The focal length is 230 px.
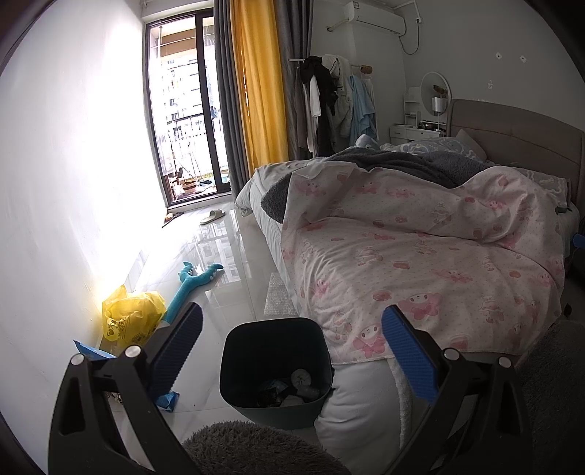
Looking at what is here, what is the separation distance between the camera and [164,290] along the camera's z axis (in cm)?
106.2

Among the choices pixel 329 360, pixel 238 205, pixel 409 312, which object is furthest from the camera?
pixel 238 205

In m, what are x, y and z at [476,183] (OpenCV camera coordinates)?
(0.480, -0.151, 0.418)

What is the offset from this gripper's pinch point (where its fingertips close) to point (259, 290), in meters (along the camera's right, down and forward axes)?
(-0.143, 0.190, 0.890)

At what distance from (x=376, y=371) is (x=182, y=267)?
4.146 ft

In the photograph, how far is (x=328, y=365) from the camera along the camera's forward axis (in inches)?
15.86

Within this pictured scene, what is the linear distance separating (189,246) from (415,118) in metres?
2.773

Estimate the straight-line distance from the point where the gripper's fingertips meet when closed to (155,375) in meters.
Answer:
0.087

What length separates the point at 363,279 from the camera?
35.6 cm

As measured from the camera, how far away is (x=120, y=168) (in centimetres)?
111.8

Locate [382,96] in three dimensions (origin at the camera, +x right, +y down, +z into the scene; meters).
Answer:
(1.082, -1.713, 2.069)

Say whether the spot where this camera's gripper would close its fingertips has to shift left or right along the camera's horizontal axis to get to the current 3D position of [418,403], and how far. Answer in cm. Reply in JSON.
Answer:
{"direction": "right", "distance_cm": 15.1}

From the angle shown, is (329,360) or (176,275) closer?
(329,360)

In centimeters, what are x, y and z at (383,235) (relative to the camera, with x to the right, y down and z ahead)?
(20.7, -1.6, 47.3)

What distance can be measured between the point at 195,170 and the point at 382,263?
310.4 cm

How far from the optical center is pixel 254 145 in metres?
1.929

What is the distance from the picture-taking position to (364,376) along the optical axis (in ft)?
0.849

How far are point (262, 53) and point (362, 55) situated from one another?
117.5cm

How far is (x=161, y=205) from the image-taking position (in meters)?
1.965

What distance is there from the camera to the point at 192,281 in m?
1.045

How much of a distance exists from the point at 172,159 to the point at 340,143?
6.659ft

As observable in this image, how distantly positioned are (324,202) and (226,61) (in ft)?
6.029

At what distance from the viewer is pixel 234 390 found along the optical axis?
40.6 centimetres

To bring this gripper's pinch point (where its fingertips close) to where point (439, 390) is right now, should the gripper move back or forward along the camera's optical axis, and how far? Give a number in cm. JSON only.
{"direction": "back", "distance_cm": 7.9}

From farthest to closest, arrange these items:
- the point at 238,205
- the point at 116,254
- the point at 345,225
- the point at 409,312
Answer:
the point at 238,205 > the point at 116,254 > the point at 345,225 > the point at 409,312

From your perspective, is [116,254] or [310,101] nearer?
[116,254]

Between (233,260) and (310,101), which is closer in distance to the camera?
(233,260)
